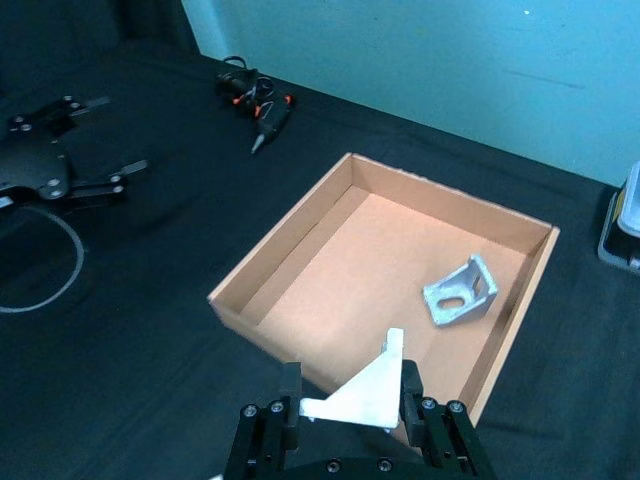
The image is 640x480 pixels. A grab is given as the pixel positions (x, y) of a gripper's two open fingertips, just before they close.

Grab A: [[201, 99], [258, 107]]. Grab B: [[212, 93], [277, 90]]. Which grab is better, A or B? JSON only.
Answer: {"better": "B", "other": "finger_hits_object"}

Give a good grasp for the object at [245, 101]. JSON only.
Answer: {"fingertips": [[231, 111], [293, 90]]}

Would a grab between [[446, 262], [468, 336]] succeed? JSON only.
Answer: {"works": true}

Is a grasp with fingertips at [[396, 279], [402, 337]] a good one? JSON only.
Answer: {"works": false, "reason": "misses"}

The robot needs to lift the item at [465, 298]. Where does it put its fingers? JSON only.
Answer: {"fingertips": [[444, 269], [474, 329]]}

